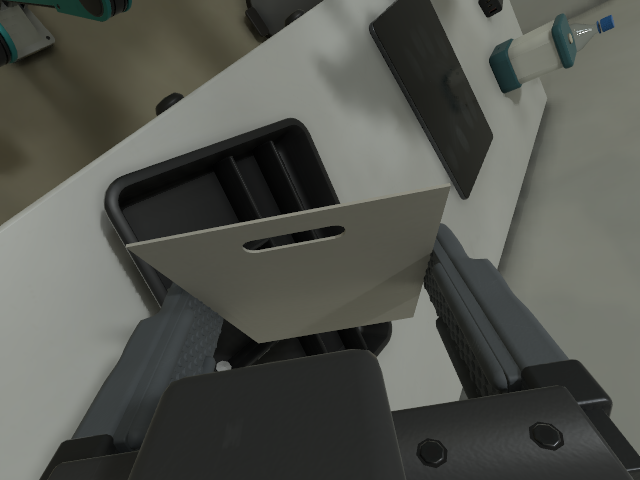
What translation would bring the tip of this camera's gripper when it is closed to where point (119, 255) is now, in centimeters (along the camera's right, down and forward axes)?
(-11.3, -0.5, 6.5)

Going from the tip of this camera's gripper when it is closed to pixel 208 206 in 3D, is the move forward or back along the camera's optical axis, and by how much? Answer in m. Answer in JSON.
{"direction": "forward", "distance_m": 0.104}

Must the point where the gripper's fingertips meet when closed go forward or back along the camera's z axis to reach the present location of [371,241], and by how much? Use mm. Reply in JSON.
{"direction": "back", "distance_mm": 39}

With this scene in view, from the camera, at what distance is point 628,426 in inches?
13.62

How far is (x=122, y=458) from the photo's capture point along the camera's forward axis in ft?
0.23

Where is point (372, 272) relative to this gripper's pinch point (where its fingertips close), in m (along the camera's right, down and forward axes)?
(0.021, -0.002, -0.016)

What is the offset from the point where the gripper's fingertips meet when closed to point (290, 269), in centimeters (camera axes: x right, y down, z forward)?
(-0.8, -0.4, -2.8)

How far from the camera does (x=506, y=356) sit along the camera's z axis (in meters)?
0.09

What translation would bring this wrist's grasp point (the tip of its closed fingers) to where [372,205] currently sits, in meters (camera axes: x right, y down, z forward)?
(0.015, -0.023, -0.058)

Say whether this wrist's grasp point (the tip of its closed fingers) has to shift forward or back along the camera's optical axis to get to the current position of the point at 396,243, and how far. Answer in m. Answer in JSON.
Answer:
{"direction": "back", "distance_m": 0.035}

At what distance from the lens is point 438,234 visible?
0.14 meters

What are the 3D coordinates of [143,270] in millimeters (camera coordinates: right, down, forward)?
(-92, 16, 202)

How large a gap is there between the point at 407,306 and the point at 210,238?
115 mm

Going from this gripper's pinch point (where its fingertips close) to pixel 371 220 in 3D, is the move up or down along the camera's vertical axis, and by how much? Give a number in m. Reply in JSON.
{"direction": "up", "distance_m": 0.020}

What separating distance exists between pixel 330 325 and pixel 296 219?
0.11 metres

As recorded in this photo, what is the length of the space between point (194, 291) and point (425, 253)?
8.1 cm

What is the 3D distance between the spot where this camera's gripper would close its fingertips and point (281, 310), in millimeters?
24

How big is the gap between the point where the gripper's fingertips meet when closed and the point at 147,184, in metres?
0.12

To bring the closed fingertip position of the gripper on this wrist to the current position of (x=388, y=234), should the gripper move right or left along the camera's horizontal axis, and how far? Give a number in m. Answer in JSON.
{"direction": "right", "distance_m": 0.022}

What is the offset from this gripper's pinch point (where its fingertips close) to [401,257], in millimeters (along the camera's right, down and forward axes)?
(30, -8, -25)
